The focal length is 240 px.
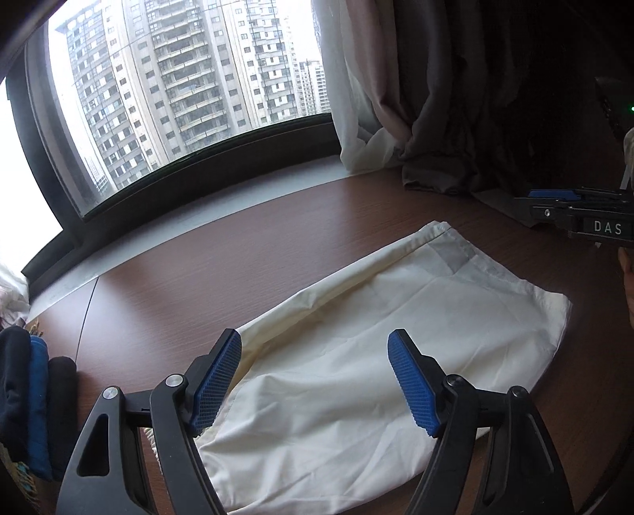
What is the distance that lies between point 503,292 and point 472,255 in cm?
5.9

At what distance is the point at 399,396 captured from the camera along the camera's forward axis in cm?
17.1

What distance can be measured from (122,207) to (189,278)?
0.305 metres

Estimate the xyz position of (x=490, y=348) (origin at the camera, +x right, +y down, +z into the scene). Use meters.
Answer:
(0.161, 0.072, 0.172)

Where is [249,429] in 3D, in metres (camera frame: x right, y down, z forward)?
(-0.055, 0.134, 0.169)

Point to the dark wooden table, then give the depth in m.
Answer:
[238,269], 0.300 m

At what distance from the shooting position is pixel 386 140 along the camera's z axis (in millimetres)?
402

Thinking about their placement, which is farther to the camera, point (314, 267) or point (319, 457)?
point (314, 267)

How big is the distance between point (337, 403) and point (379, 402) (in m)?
0.034

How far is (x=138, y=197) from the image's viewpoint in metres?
0.405

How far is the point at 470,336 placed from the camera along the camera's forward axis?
0.611 ft

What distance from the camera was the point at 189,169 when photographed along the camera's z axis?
0.417 meters

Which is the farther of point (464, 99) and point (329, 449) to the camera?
point (464, 99)

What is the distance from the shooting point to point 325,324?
22.8cm

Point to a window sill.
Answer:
(197, 222)

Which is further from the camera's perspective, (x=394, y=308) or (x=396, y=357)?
(x=394, y=308)

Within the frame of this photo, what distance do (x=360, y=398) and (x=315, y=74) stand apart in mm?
553

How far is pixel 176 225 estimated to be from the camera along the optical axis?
1.355 ft

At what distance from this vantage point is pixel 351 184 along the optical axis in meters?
0.406

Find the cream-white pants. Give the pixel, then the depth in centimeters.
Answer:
(357, 357), 20.2 centimeters
